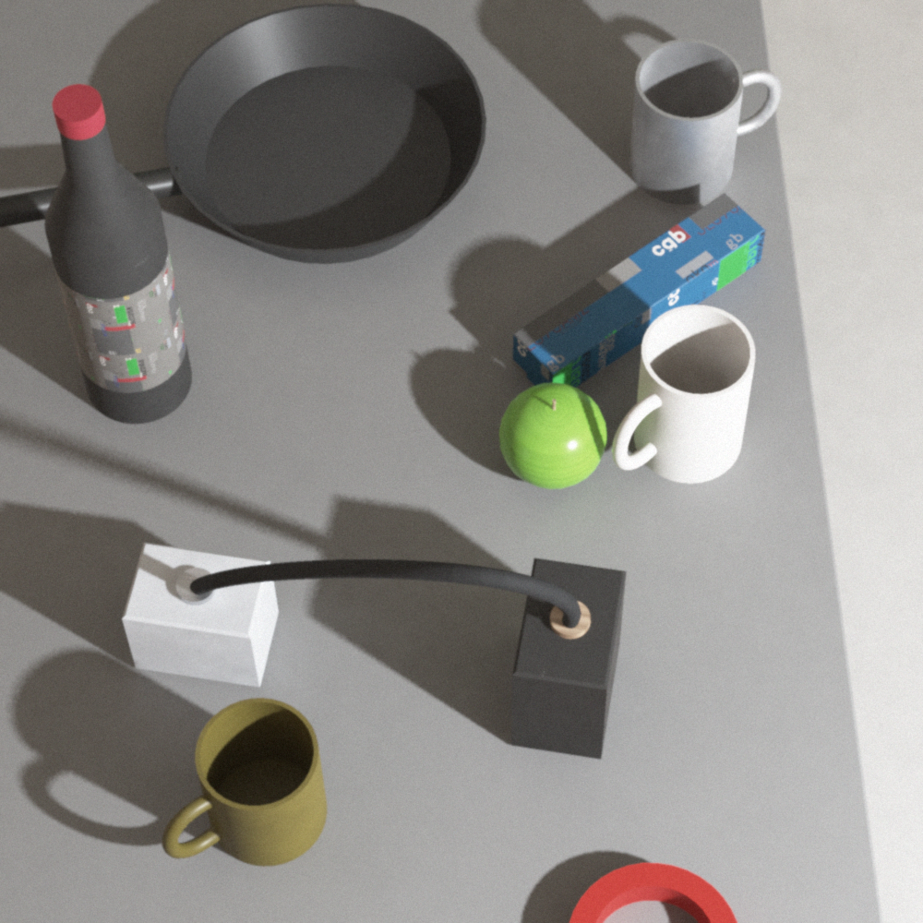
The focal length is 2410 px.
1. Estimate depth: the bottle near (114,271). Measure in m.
1.55
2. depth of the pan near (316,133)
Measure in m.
1.84
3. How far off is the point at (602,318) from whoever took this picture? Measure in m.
1.70
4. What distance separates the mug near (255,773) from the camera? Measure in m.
1.55
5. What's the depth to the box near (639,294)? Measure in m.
1.71
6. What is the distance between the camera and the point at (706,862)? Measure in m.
1.52
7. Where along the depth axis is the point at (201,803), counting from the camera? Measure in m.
1.46
